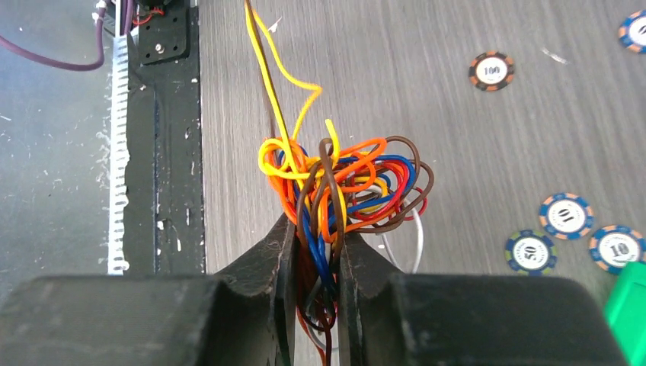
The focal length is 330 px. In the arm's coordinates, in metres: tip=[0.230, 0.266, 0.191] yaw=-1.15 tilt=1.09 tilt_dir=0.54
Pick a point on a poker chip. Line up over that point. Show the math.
Poker chip: pixel (566, 215)
Spot straight below the gripper: (318, 221)
Error right in the image: about 0.179 m
Error up in the image: about 0.018 m
Image right, in the arm's axes = (cos(yaw), sin(yaw)) = (cos(-1.15), sin(-1.15)) = (0.408, -0.913)
Image up, in the arm's axes = (-sin(yaw), cos(yaw)) = (0.913, 0.408)
Move = error right * image right + error up * image up = 0.179 * (0.408, -0.913) + 0.018 * (0.913, 0.408) = (0.089, -0.156) m
Goal = tip + move = (0.230, 0.266) + (0.089, -0.156) = (0.319, 0.110) m
Length of the move = sqrt(0.089^2 + (-0.156)^2) = 0.180 m
Lined up before moving (within 0.02 m)? 0.180 >= 0.02, so no
